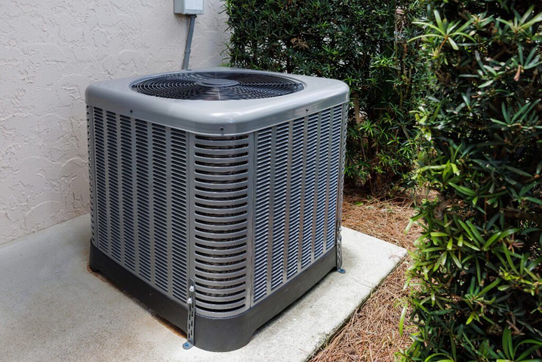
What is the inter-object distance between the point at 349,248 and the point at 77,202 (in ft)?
5.26

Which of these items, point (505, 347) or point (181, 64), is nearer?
point (505, 347)

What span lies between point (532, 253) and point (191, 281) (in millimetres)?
1155

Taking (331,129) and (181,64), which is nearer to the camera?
(331,129)

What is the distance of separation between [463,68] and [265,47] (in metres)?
2.20

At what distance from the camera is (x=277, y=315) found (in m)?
2.10

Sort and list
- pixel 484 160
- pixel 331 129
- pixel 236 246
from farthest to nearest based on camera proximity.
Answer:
pixel 331 129 → pixel 236 246 → pixel 484 160

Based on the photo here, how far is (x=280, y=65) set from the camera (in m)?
3.29

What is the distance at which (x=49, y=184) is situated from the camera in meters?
2.68

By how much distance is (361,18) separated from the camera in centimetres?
300

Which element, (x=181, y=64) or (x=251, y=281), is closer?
(x=251, y=281)

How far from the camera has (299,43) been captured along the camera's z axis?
3.14 m

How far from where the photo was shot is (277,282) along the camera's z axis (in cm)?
201

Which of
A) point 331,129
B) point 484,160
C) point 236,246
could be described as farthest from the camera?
point 331,129

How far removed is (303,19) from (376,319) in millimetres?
1903

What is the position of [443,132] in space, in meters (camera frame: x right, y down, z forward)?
(0.48, -0.13, 1.35)

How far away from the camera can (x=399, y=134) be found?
10.8 feet

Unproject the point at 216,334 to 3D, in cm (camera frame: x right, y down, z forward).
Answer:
(-21, 58, 183)

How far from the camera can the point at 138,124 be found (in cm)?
183

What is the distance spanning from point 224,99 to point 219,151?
35cm

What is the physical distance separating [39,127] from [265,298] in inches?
60.7

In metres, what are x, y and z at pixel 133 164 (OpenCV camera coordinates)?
(-0.54, -0.07, 1.89)

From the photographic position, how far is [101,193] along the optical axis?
2145 millimetres
